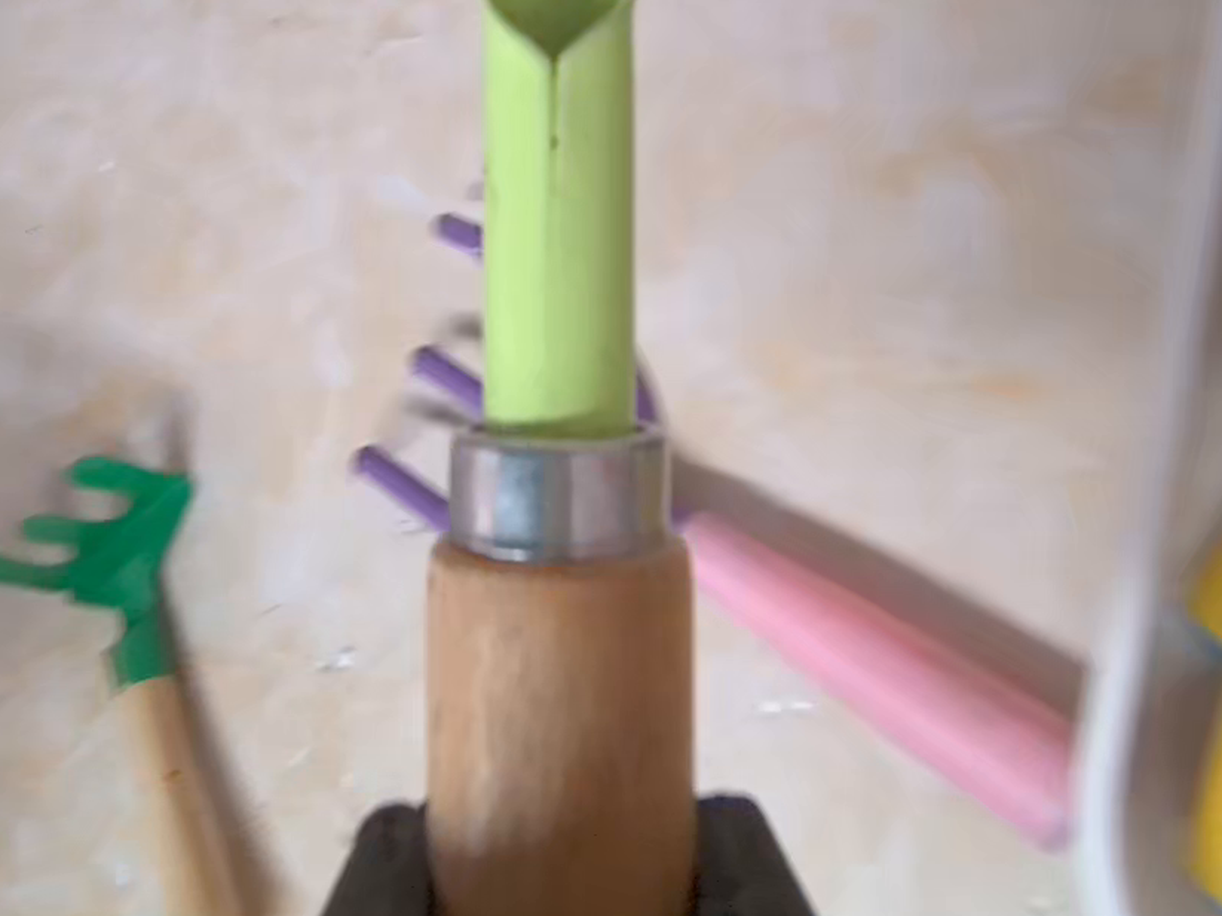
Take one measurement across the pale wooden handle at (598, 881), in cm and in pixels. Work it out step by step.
True size ≈ 1.8 cm
Edges: (434, 882), (693, 881)
Apparent size = √((693 - 434)² + (882 - 881)²) = 259 px
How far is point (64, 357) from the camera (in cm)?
41.0
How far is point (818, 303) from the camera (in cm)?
26.9
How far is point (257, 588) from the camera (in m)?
0.341
